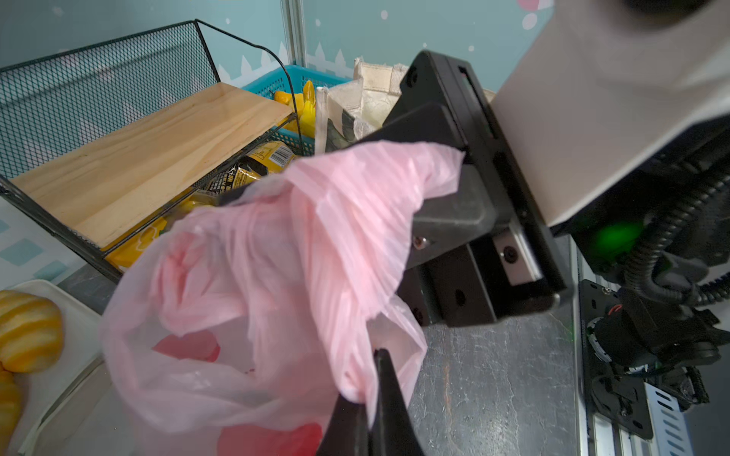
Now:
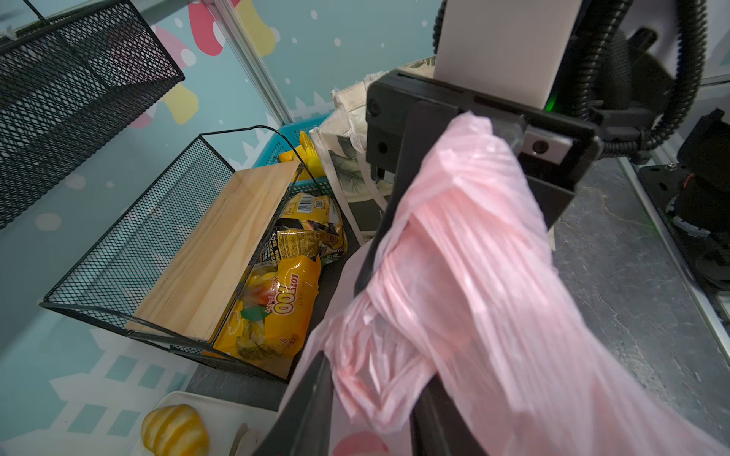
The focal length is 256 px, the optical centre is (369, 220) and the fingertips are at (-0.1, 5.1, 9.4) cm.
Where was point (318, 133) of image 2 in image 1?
[325, 95]
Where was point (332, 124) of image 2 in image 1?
[343, 93]
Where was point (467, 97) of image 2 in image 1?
[493, 146]
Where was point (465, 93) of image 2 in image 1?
[497, 141]
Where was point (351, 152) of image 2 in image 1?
[349, 135]
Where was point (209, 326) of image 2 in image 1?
[111, 232]
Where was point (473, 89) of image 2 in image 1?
[510, 147]
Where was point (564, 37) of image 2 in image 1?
[639, 155]
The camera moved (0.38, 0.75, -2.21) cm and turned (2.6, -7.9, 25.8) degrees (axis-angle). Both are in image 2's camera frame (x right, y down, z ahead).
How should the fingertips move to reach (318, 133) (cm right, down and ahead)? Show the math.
Same point in image 1: (325, 95)
Lens distortion: small
With the camera's turn undone = (325, 95) rotated by (-2.6, 7.9, -25.8) degrees = (315, 134)
Parallax in x = 315 - 318 = -3 px, too small to triangulate
Depth ≈ 29.4 cm
Right of the camera ≈ -5.9 cm
Down from the camera ≈ -9.3 cm
Offset = (right, down, depth) - fingertips = (-5.9, -9.3, 29.4) - (-0.1, 5.1, 9.4) = (-5.8, -14.4, 20.0) cm
If I closed now, would that point be between the fingertips? no
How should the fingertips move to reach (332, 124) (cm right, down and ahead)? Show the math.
Same point in image 1: (343, 93)
Lens distortion: small
With the camera's turn undone = (343, 93) rotated by (-2.6, 7.9, -25.8) degrees = (329, 124)
Parallax in x = 329 - 332 = -3 px, too small to triangulate
Depth ≈ 30.5 cm
Right of the camera ≈ -4.4 cm
Down from the camera ≈ -10.7 cm
Offset = (right, down, depth) - fingertips = (-4.4, -10.7, 30.5) - (-0.1, 5.1, 9.4) = (-4.3, -15.8, 21.1) cm
If I closed now, would that point be between the fingertips? no
